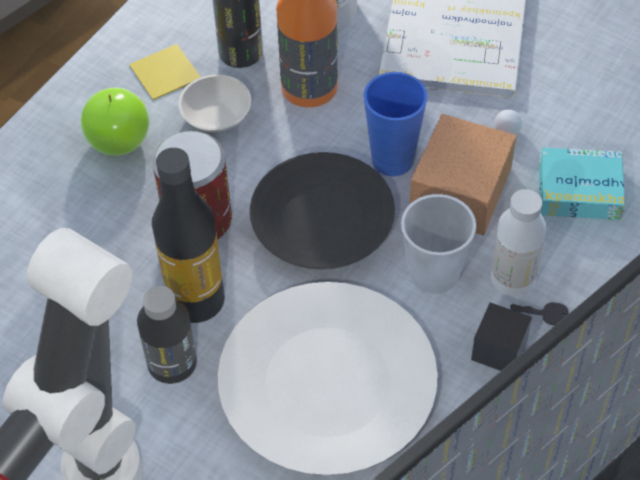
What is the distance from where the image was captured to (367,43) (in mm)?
1638

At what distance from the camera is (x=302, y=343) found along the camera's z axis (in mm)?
1398

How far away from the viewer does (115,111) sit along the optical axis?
1.50 meters

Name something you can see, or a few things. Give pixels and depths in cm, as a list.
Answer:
- block (500, 336): 135.2 cm
- plate (322, 210): 149.4 cm

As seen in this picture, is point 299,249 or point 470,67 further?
point 470,67

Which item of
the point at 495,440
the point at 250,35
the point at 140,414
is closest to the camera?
the point at 495,440

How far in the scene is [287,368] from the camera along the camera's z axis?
1.38 meters

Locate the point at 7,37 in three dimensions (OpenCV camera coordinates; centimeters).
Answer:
(-62.8, -40.7, 278.2)

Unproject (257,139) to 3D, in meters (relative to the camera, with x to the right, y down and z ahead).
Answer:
(-0.070, -0.113, 1.557)

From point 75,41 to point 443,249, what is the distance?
1.51 m

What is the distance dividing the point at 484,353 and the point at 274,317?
0.705 feet

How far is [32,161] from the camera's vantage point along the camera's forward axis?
5.069 ft

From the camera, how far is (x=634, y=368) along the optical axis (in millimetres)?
1048

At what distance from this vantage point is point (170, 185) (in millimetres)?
1255

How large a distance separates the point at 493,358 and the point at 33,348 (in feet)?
1.52

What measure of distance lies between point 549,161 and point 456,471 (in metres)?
0.67

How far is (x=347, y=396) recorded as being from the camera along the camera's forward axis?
1.36 metres

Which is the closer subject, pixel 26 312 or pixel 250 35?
pixel 26 312
